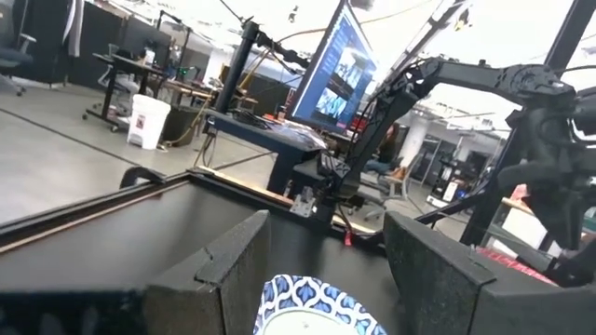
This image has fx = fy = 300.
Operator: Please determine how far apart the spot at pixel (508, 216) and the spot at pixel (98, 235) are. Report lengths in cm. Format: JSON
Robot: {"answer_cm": 350.6}
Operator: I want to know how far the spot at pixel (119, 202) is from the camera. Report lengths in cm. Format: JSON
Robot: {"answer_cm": 53.3}
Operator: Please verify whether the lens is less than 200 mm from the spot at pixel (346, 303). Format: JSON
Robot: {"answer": false}
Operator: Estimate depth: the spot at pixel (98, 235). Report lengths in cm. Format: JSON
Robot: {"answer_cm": 42.4}
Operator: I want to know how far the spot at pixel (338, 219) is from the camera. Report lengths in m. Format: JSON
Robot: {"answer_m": 0.802}
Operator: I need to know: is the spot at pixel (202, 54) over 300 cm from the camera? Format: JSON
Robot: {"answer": true}
